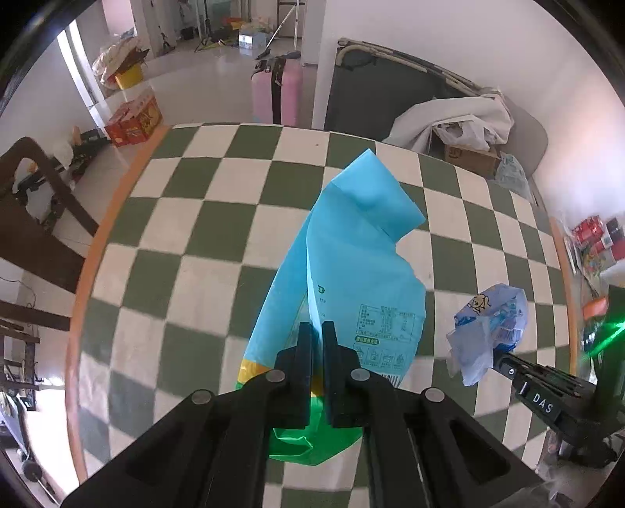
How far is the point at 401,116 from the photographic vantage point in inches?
32.27

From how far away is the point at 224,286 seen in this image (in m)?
0.272

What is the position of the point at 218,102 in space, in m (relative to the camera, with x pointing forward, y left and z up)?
(1.510, 0.786, 1.342)

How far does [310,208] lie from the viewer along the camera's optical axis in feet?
1.054

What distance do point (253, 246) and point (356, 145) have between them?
0.255 meters

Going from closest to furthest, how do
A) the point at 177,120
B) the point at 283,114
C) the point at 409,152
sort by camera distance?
the point at 409,152 → the point at 283,114 → the point at 177,120

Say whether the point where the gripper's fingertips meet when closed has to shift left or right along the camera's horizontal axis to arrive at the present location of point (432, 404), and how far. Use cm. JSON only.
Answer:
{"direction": "right", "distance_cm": 3.6}

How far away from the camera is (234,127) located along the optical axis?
376mm

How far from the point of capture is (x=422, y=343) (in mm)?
267

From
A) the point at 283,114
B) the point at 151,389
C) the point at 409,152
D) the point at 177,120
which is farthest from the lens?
the point at 177,120

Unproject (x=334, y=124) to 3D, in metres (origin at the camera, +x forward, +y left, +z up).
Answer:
(1.016, -0.095, 0.692)

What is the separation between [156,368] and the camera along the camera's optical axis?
22.6cm

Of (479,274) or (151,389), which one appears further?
(479,274)

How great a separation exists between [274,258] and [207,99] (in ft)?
6.808

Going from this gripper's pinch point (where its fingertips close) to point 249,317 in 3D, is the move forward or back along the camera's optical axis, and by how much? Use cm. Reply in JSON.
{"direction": "forward", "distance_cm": 13.2}

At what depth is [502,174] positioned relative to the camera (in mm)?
642

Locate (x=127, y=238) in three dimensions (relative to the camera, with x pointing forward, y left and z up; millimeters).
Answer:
(279, 283, 43)

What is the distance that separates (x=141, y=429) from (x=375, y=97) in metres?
1.206

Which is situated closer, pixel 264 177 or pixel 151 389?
pixel 151 389

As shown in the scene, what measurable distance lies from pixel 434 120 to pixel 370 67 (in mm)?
333

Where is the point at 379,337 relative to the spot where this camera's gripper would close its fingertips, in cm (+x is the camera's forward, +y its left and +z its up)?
(0.7, -3.9, -0.8)

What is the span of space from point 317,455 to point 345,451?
0.176m

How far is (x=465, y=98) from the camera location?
2.021 ft

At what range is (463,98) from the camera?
2.043 ft

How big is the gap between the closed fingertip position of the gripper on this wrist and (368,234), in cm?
7.5

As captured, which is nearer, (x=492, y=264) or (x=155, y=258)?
(x=155, y=258)

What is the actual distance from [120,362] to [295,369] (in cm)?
29.8
